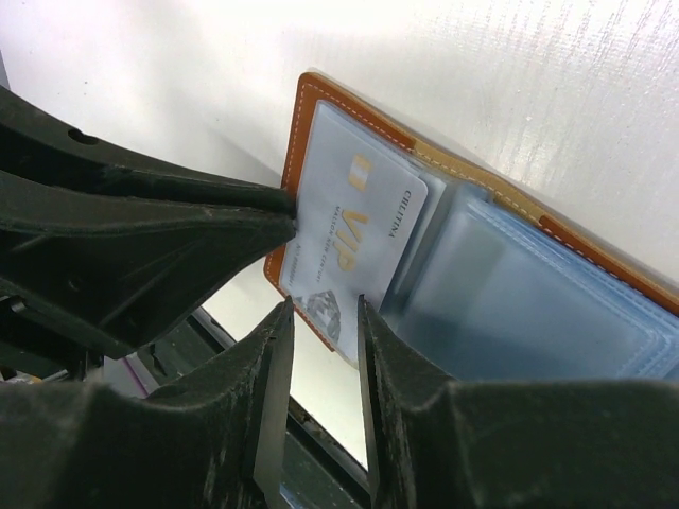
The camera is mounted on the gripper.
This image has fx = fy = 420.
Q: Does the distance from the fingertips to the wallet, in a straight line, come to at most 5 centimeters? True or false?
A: False.
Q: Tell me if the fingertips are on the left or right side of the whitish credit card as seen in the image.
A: left
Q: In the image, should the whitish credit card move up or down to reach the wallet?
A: down
